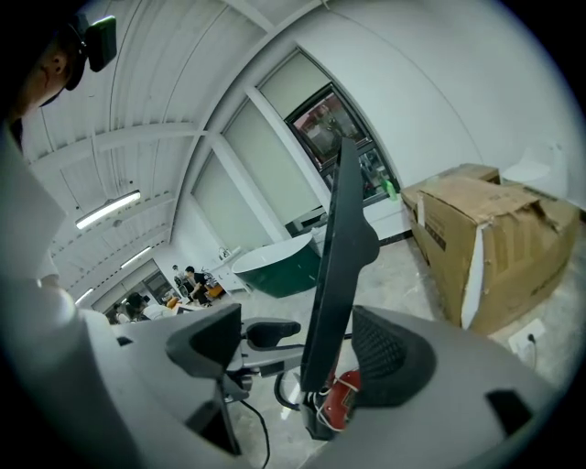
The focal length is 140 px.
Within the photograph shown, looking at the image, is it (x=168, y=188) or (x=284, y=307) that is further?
(x=168, y=188)

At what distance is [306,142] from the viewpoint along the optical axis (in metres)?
1.529

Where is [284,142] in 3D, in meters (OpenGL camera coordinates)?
(-0.111, 1.075, -1.394)

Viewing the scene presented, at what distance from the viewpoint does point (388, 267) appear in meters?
1.123

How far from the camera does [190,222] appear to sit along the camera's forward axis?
3084 mm

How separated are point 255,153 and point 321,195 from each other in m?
1.126

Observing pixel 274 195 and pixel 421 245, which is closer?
pixel 421 245

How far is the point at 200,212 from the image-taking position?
2836 millimetres

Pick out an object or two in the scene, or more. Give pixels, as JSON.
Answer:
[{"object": "nozzle", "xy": [334, 267]}]

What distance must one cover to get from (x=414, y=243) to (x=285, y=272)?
1.377m

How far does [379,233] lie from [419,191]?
860mm

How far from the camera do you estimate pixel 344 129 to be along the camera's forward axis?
1287mm

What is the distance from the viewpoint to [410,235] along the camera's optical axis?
1224 millimetres

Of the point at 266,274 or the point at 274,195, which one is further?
the point at 274,195

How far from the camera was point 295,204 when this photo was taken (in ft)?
6.074

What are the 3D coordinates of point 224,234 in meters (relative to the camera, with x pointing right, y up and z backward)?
(-1.529, 0.039, -2.867)

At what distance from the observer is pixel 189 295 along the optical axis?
124.54 inches

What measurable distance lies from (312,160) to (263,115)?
2.925ft
